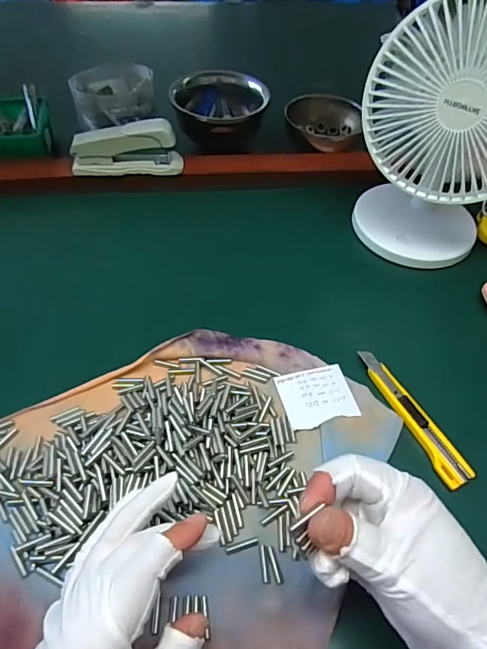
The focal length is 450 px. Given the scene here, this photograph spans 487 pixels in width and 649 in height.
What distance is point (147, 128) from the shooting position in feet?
1.64

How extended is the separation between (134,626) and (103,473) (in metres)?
0.12

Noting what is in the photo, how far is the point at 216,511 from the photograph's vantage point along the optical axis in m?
0.32

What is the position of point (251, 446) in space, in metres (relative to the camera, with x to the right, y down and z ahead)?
(0.006, 0.092, 0.344)

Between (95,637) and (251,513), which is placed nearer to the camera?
(95,637)

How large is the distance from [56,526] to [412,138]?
0.43 metres

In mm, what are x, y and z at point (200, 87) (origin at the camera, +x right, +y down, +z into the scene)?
(-58, -321, 614)

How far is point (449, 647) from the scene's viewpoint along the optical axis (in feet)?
0.72

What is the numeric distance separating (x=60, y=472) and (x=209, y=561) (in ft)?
0.40

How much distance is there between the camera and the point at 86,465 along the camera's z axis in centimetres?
32.6

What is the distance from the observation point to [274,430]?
36.1 centimetres

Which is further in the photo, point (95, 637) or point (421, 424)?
point (421, 424)

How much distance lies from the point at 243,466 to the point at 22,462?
165 millimetres

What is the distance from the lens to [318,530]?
21.9 centimetres

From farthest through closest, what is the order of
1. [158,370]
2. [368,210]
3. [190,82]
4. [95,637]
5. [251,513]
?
[190,82] > [368,210] > [158,370] > [251,513] > [95,637]

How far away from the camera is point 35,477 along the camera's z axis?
32.8 centimetres

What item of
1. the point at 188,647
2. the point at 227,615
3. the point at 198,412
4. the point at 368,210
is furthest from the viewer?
the point at 368,210

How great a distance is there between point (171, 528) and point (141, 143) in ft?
1.36

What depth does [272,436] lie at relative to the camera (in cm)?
35.5

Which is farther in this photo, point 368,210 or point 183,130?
point 183,130

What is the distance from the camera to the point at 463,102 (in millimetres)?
377

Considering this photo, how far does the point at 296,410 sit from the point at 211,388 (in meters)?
0.07

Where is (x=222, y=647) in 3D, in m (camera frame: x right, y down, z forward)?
(-0.013, 0.196, 0.276)
